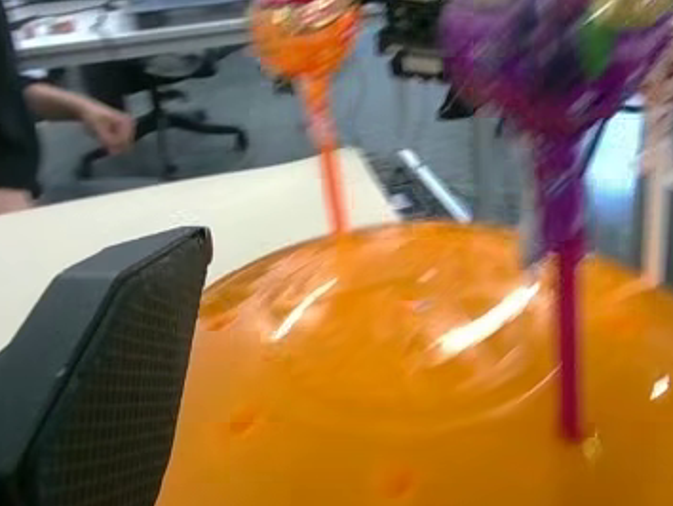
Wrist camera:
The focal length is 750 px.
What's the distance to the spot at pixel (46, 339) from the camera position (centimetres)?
Roughly 7.1 cm
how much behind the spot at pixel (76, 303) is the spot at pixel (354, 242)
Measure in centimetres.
Roughly 11.0 cm
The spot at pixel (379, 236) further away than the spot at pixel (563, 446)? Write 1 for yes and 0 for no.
1
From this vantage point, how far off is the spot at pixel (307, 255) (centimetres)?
Roughly 18.4 cm
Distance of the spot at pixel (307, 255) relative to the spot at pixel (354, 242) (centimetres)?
Roughly 1.2 cm
